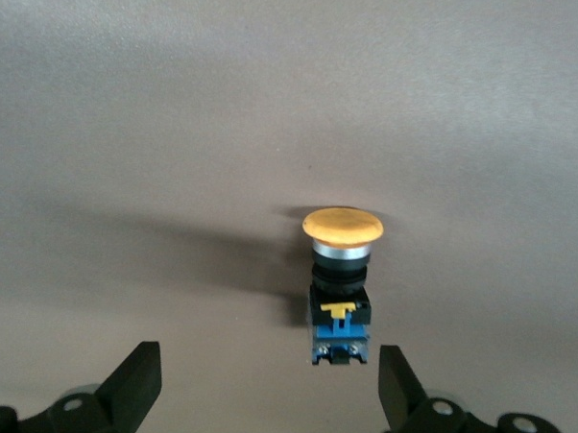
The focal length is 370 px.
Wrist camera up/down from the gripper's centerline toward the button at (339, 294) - Up.
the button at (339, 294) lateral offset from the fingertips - 0.033 m right.
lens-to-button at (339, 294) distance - 0.183 m.
